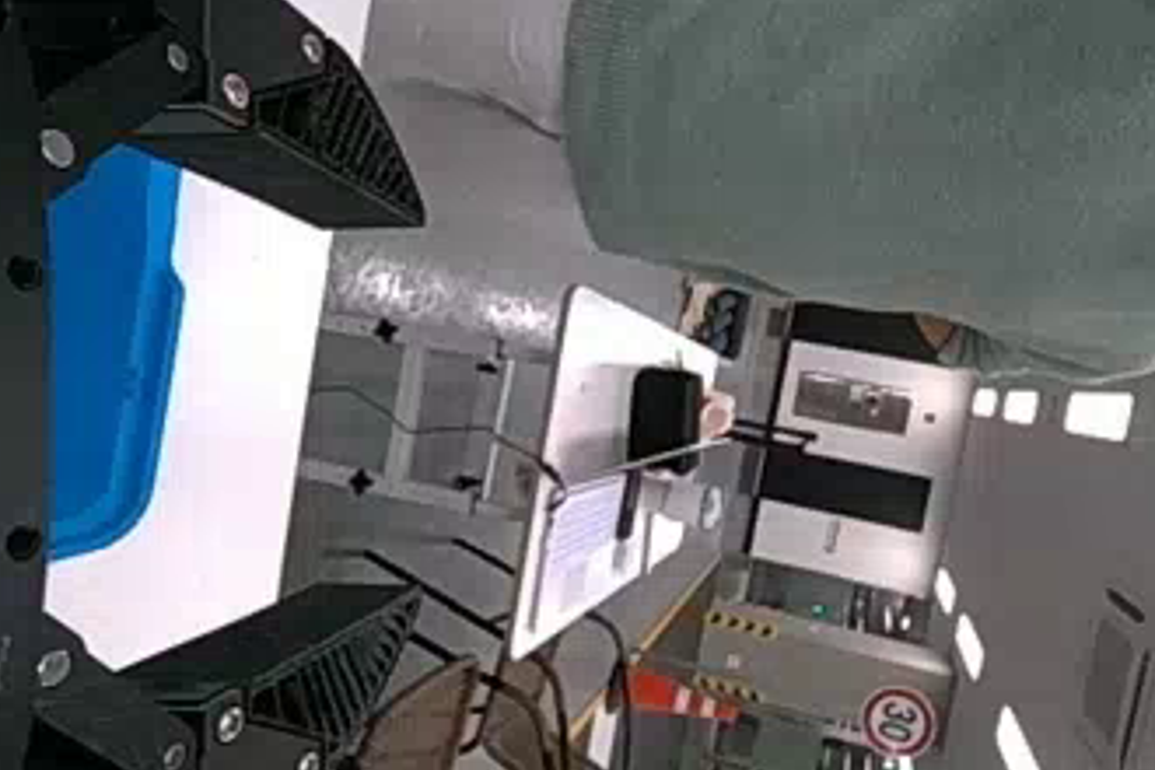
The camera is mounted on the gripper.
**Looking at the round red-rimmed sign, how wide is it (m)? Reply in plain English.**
The round red-rimmed sign measures 0.45 metres across.

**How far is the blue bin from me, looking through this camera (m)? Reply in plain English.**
From the viewpoint of this photo, the blue bin is 0.32 metres away.

